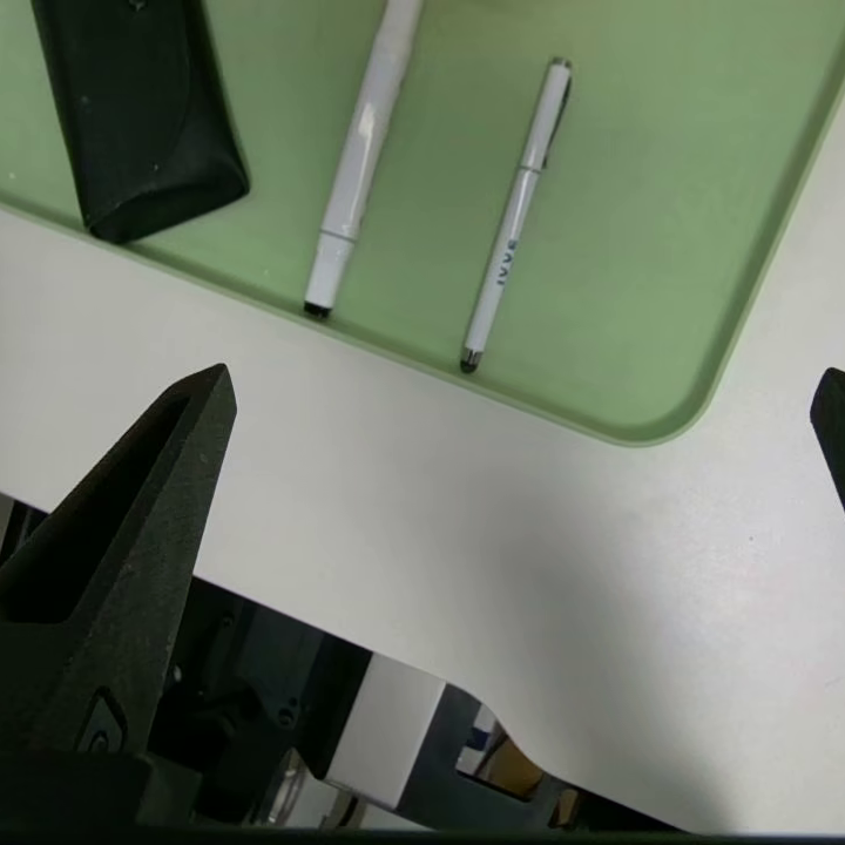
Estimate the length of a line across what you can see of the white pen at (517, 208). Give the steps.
Physical size ≈ 14.2 cm
Opposite edges: (466, 373), (565, 59)
Size in pixels = √((565 − 466)² + (373 − 59)²) = 329 px
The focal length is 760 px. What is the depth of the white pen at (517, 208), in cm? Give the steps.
Distance = focal length × physical size ÷ size in pixels = 760 × 14.2 ÷ 329 = 32.8 cm
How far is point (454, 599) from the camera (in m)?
0.374
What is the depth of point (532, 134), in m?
0.334
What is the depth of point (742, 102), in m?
0.324
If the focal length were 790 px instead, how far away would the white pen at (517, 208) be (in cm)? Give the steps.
Distance = focal length × physical size ÷ size in pixels = 790 × 14.2 ÷ 329 = 34.1 cm
